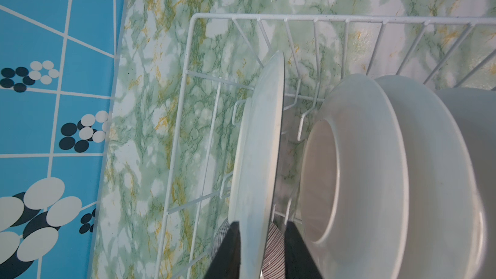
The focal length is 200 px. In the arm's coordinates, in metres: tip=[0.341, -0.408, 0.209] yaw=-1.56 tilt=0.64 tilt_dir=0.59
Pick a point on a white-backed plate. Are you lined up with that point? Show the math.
White-backed plate: at (354, 182)
Spot straight below the gripper: (263, 226)
Offset right in the image ≈ 0.043 m
Offset up in the image ≈ 0.013 m
Image right, in the arm's axes = (cos(yaw), sin(yaw)) = (cos(-1.56), sin(-1.56)) = (0.011, -1.000)
Image up, in the arm's axes = (-sin(yaw), cos(yaw)) = (1.000, 0.011)
Move = offset right * image right + offset up * image up = 0.043 * (0.011, -1.000) + 0.013 * (1.000, 0.011) = (0.013, -0.043) m
Goal = tip + move = (0.341, -0.408) + (0.013, -0.043) = (0.354, -0.451) m
Distance to move = sqrt(0.013^2 + (-0.043)^2) = 0.045 m
Lined up (within 0.02 m)? 0.045 >= 0.02, so no
